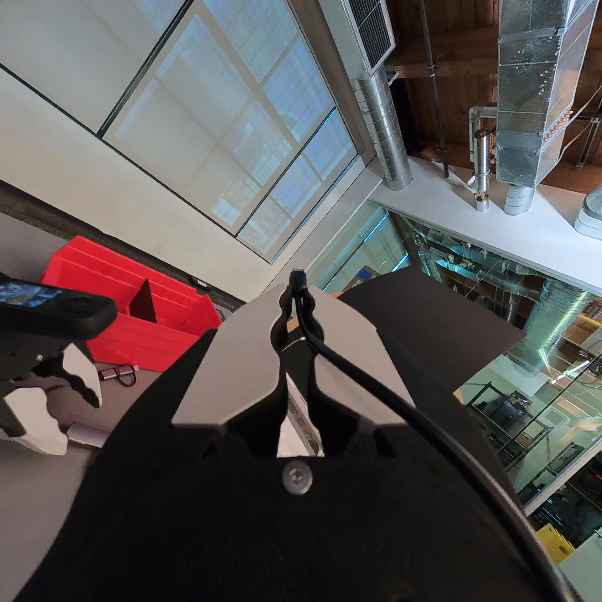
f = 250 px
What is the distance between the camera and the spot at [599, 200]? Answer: 1879 mm.
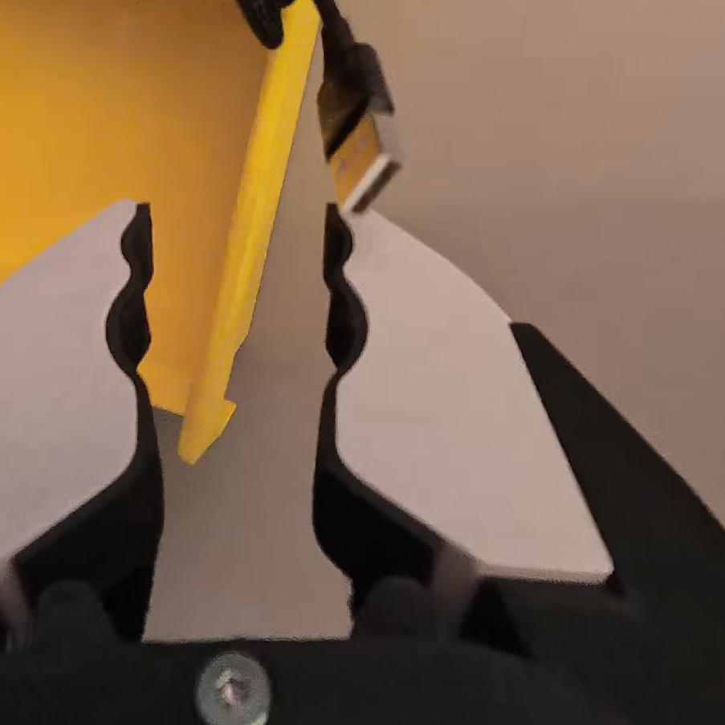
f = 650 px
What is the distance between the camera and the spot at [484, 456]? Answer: 81 mm.
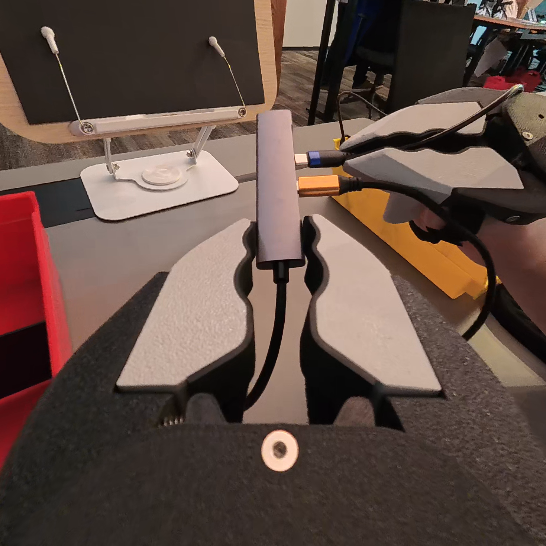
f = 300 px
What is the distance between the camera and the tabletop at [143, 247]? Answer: 399 mm.
